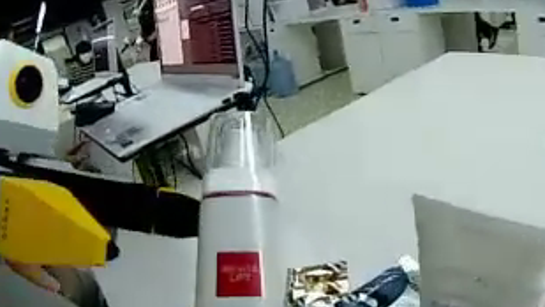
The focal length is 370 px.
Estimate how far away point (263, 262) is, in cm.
11.0
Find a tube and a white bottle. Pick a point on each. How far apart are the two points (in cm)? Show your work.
Tube: pixel (475, 295), depth ≈ 10.9 cm
White bottle: pixel (240, 262), depth ≈ 11.0 cm
Offset in the image plane ≈ 8.7 cm
Depth offset = 11.0 − 10.9 = 0.1 cm
Distance = √(offset in the image plane² + depth offset²) = √(8.7² + 0.1²) = 8.7 cm
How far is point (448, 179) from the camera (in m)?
0.44
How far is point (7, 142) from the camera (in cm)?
17.8
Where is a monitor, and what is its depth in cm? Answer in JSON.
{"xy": [201, 14], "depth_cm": 66.2}
